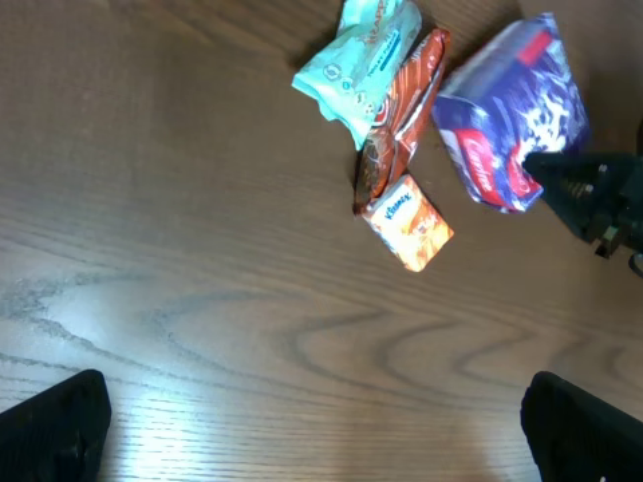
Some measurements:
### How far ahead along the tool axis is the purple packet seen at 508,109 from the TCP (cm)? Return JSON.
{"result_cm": 30.2}

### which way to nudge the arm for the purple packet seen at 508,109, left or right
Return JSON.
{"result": "right"}

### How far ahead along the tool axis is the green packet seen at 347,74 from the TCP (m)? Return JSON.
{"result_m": 0.284}

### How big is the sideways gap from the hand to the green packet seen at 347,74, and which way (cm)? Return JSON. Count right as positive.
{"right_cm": 2.6}

